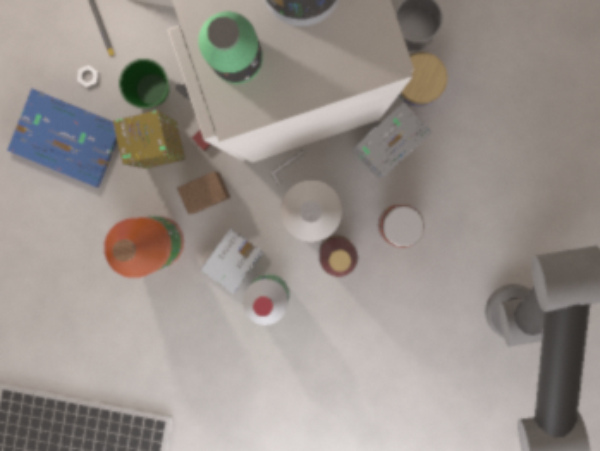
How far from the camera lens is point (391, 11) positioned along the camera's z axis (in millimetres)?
1095

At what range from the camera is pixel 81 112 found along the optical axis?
5.429 ft

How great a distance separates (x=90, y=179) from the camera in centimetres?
165.7

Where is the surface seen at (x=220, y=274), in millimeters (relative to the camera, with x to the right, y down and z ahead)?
(-131, 81, 1660)

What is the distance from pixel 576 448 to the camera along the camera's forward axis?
4.227ft

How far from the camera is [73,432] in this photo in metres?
1.68

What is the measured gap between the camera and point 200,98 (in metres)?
1.10

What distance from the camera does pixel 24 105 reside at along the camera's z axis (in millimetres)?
1656

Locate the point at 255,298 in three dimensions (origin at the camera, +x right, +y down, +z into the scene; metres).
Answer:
(-0.067, 0.109, 1.505)

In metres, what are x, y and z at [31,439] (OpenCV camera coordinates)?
(-0.453, 0.362, 1.684)

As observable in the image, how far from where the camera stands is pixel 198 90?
3.608 ft

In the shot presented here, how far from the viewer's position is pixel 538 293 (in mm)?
1256
